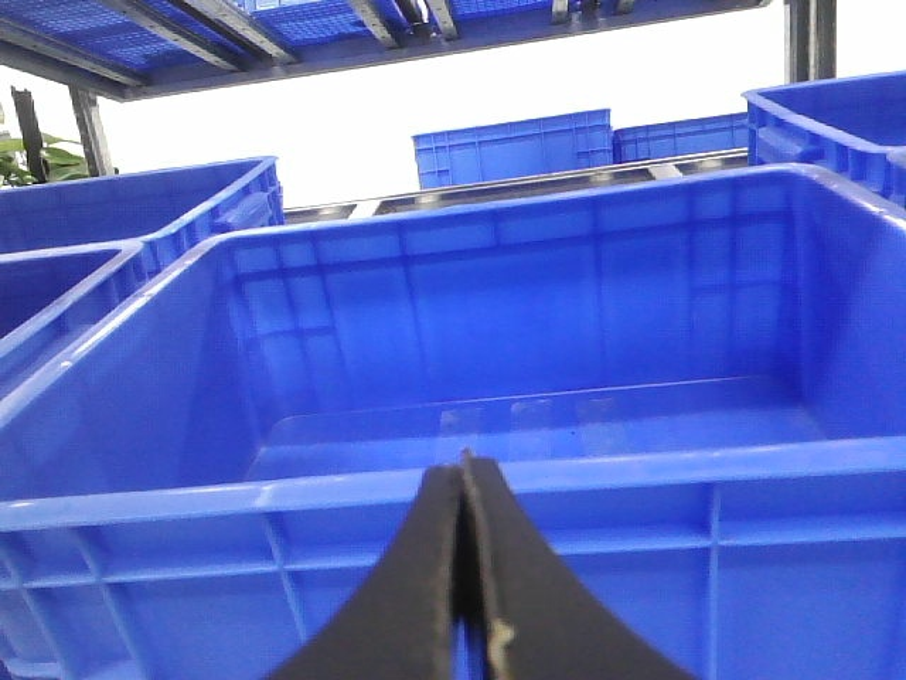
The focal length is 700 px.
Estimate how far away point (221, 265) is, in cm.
51.2
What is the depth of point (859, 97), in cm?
75.8
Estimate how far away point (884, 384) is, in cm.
37.7
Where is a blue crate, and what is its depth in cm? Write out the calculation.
Position in the image: (576, 140)
Edge pixels: (418, 163), (610, 136)
Apparent size = sqrt((610 - 418)**2 + (163 - 136)**2) = 194 px
True size ~ 42.3 cm
Distance from the camera = focal length * true size / apparent size = 700 * 42.3 / 194 = 152.6 cm
